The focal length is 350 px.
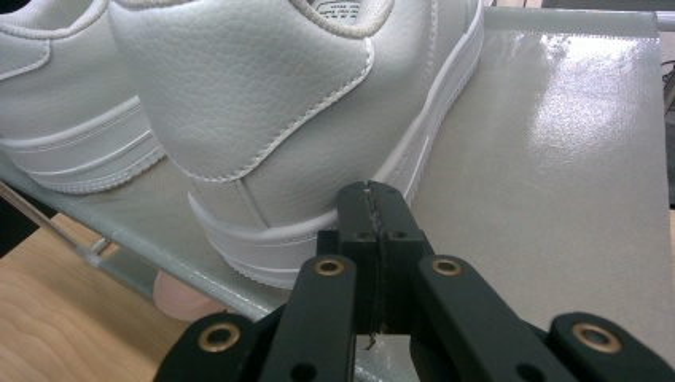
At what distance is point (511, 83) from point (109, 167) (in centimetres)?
23.1

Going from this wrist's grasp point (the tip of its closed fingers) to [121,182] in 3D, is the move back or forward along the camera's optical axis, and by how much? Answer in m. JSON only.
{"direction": "forward", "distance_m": 0.075}

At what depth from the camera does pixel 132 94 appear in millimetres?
175

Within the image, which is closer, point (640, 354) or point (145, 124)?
point (640, 354)

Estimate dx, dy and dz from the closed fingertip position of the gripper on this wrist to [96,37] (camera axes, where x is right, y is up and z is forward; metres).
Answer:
(-0.117, 0.075, 0.042)

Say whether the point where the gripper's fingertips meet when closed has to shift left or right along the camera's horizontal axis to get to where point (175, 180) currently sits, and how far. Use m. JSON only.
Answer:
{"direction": "left", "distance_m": 0.097}

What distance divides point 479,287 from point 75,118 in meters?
0.187

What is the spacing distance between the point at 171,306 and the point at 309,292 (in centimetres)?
30.1

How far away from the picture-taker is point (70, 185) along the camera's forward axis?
0.178 metres

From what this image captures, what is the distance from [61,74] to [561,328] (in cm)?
19.8

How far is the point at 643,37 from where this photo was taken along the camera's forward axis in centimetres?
20.4

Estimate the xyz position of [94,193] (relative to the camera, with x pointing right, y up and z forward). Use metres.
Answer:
(-0.131, -0.002, 0.186)

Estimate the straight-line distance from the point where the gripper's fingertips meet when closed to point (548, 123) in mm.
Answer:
133

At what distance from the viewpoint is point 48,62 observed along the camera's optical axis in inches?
5.78

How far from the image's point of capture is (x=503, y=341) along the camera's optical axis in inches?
2.07

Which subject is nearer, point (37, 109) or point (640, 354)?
point (640, 354)

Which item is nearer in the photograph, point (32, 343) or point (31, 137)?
point (31, 137)

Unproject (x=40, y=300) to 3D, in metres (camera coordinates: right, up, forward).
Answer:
(-0.323, -0.119, 0.374)

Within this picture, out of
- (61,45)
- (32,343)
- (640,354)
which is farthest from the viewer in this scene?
(32,343)

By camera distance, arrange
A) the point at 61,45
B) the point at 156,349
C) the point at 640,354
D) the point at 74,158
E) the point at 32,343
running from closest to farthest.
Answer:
the point at 640,354 < the point at 61,45 < the point at 74,158 < the point at 156,349 < the point at 32,343

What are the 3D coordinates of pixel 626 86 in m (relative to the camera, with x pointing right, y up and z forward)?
(0.156, 0.056, 0.186)

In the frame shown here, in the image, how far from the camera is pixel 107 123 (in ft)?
0.559

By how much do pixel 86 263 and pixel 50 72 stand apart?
1.082 ft

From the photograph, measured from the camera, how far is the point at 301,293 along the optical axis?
64 mm

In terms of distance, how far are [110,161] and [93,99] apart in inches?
1.28

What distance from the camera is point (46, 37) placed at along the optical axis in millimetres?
143

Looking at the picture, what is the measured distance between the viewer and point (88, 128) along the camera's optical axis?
0.166 metres
